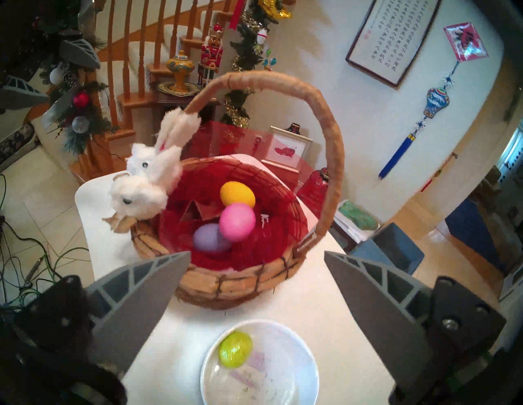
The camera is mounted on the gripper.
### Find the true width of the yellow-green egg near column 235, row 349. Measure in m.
0.044 m.

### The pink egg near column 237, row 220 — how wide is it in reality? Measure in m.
0.038 m.

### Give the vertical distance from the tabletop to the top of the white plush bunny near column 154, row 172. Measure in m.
0.220 m.

